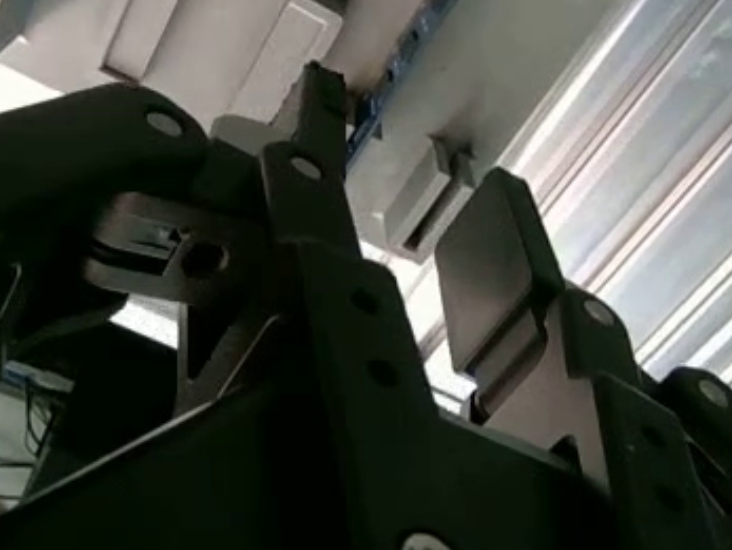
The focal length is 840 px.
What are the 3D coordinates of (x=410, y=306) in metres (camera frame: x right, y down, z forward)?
(0.018, 0.012, 0.338)

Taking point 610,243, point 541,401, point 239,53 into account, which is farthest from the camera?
point 610,243

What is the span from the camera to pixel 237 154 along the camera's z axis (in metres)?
0.12

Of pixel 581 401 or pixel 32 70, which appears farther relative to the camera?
pixel 32 70

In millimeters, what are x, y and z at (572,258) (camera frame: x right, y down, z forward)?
(79, -7, 323)

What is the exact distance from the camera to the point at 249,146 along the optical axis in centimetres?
12.4

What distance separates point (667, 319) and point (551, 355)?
0.789 feet

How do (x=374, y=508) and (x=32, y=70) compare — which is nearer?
(x=374, y=508)

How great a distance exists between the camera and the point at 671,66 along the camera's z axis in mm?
278

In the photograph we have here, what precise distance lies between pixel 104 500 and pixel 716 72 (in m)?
0.27

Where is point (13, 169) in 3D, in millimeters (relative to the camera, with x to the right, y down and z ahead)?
(-38, -11, 89)

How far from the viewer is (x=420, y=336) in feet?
1.14

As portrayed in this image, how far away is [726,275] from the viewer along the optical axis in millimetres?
327

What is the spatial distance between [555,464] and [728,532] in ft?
0.11

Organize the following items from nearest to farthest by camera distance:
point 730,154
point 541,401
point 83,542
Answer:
1. point 83,542
2. point 541,401
3. point 730,154

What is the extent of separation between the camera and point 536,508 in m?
0.09

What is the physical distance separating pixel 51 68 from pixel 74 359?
38.71 inches

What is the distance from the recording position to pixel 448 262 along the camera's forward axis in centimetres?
16.3

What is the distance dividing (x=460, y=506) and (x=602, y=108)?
0.778 feet

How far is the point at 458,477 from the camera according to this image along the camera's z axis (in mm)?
78

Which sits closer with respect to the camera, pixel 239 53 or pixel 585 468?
pixel 585 468

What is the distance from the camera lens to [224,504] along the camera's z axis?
7.2 cm

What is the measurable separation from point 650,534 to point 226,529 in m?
0.04
